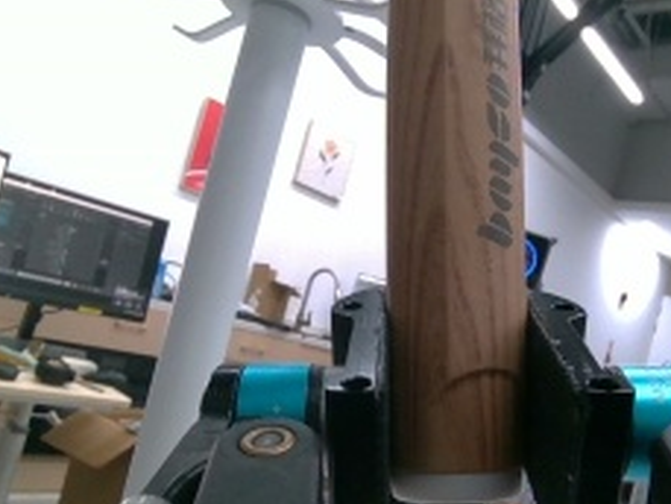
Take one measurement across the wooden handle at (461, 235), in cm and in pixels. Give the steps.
True size ≈ 2.0 cm
Edge pixels: (391, 235), (523, 235)
Size in the image = 523 − 391 = 132 px
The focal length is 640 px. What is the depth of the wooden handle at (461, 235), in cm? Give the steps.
Distance from the camera = focal length × true size / size in the image = 640 × 2.0 / 132 = 9.7 cm
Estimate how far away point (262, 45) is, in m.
0.196
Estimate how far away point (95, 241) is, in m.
1.802
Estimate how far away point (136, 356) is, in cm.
240.5
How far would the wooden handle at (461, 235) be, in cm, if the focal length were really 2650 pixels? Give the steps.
Distance from the camera = focal length × true size / size in the image = 2650 × 2.0 / 132 = 40.2 cm
